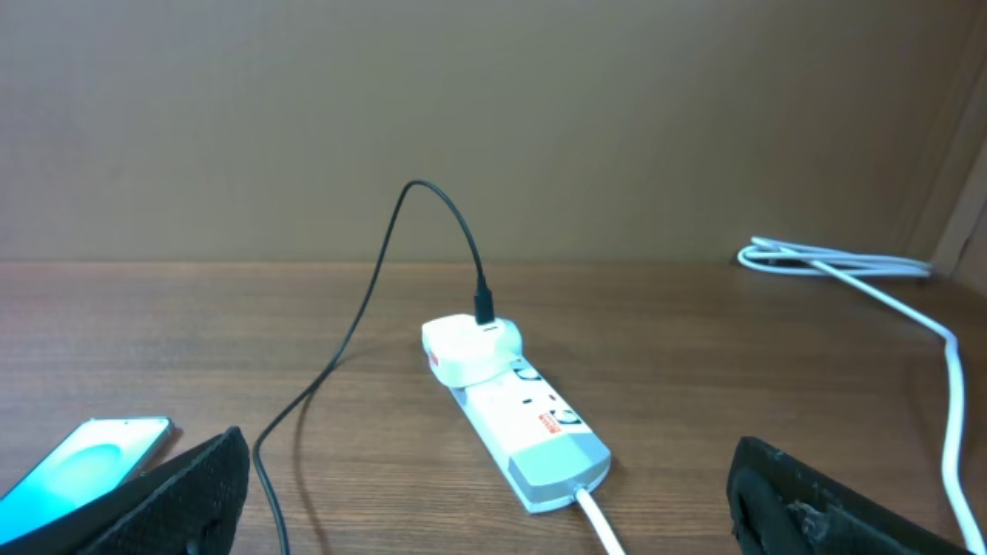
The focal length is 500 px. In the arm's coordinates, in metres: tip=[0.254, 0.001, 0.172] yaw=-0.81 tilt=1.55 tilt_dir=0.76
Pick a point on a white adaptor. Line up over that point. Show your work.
White adaptor: at (549, 454)
Where the gripper would land: below the picture
Offset right in the picture ≈ 0.038 m
Offset up in the picture ≈ 0.166 m
Picture right, in the arm's axes = (cos(yaw), sin(yaw)) = (cos(-0.81), sin(-0.81)) = (0.689, -0.724)
Picture up, in the arm's axes = (-sin(yaw), cos(yaw)) = (0.724, 0.689)
Move = offset right * picture right + offset up * picture up = 0.038 * (0.689, -0.724) + 0.166 * (0.724, 0.689) = (0.146, 0.087) m
New position = tip + move = (0.254, 0.001) + (0.146, 0.087) = (0.400, 0.088) m
Distance to move = sqrt(0.146^2 + 0.087^2) = 0.170 m
Lined up to begin with (within 0.02 m)? 0.170 >= 0.02, so no
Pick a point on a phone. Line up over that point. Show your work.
Phone: at (104, 452)
Where the gripper would land: below the picture
Offset right in the picture ≈ -0.265 m
Offset up in the picture ≈ 0.182 m
Picture right, in the arm's axes = (cos(yaw), sin(yaw)) = (cos(-0.81), sin(-0.81)) = (0.689, -0.724)
Picture up, in the arm's axes = (-sin(yaw), cos(yaw)) = (0.724, 0.689)
Move = offset right * picture right + offset up * picture up = -0.265 * (0.689, -0.724) + 0.182 * (0.724, 0.689) = (-0.051, 0.317) m
New position = tip + move = (0.254, 0.001) + (-0.051, 0.317) = (0.203, 0.318) m
Distance to move = sqrt((-0.051)^2 + 0.317^2) = 0.321 m
Lined up to begin with (within 0.02 m)? 0.321 >= 0.02, so no
